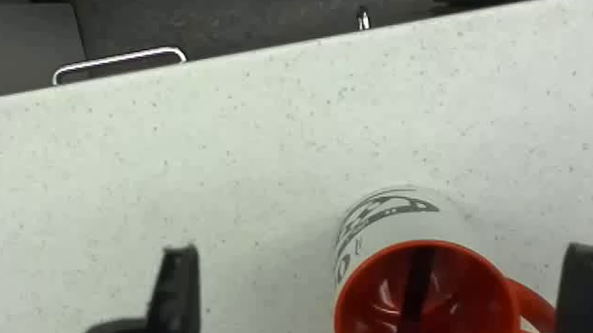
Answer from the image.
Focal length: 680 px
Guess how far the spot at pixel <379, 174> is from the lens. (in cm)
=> around 39.9 cm
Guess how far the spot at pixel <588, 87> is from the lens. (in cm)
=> around 38.4 cm
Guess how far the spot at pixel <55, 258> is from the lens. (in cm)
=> around 42.2 cm
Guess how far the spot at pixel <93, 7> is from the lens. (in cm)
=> around 124.1 cm
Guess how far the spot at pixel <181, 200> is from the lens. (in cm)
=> around 40.9 cm
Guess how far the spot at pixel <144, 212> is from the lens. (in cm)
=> around 41.2 cm
